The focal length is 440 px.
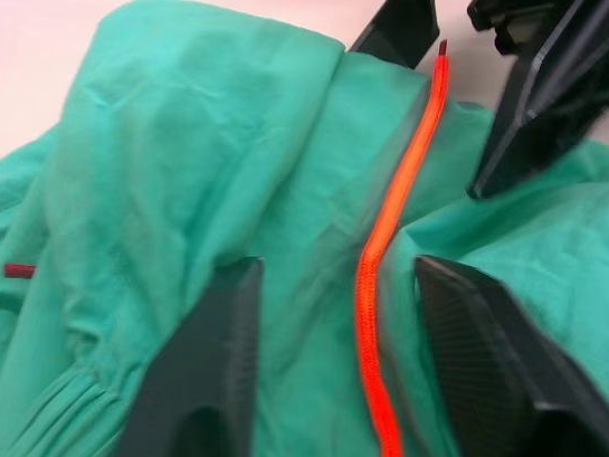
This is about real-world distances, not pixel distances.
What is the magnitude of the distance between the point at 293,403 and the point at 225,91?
73 mm

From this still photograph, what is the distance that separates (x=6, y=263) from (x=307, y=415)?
0.258 feet

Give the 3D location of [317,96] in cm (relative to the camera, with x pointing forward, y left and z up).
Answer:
(11.5, -0.3, 3.4)

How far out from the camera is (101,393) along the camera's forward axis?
0.07 m

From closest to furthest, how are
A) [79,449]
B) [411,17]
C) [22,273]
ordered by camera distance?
[79,449] → [22,273] → [411,17]

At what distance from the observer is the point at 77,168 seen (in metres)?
0.09

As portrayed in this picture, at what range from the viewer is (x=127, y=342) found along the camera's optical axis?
79 millimetres

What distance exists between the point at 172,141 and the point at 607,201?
0.10m

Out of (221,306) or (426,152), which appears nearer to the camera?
(221,306)

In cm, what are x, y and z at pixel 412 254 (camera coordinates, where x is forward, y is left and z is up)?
(10.0, -2.4, -0.6)

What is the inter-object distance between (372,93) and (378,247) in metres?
0.05

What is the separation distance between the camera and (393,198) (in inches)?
4.31

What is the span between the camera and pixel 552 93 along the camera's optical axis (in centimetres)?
9.7

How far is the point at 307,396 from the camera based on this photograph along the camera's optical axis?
0.310 ft

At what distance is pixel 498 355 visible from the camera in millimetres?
64

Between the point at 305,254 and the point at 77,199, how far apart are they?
51 mm

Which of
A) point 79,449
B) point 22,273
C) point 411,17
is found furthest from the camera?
point 411,17

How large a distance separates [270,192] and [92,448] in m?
0.06

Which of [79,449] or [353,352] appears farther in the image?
[353,352]

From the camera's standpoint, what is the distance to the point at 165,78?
0.10 metres

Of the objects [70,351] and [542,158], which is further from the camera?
[542,158]

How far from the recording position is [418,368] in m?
0.09

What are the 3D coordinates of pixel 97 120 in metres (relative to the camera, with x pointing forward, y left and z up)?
(0.095, 0.045, 0.024)
